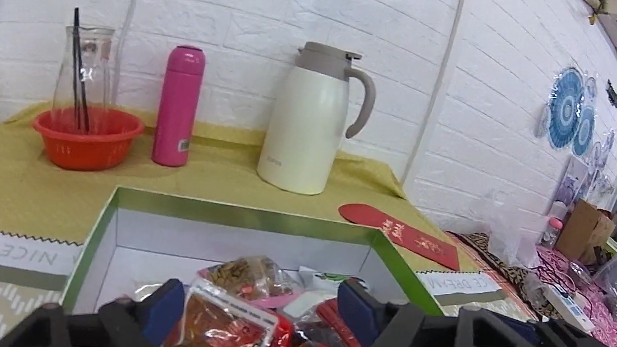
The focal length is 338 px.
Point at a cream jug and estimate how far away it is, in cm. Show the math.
Position in the image: (311, 120)
Edge pixels: (275, 100), (351, 137)
Size in pixels = √((351 − 275)² + (137 − 100)²) = 85 px
Real size ≈ 14.5 cm
Depth = focal length × real size / size in pixels = 338 × 14.5 / 85 = 57.7 cm
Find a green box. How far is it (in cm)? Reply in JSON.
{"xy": [96, 234], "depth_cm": 22.8}
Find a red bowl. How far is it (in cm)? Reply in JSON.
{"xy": [89, 138], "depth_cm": 39.6}
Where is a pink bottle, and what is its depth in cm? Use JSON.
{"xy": [179, 106], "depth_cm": 50.6}
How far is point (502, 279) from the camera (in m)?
0.650
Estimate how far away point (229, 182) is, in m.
0.551
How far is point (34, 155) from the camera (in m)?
0.433
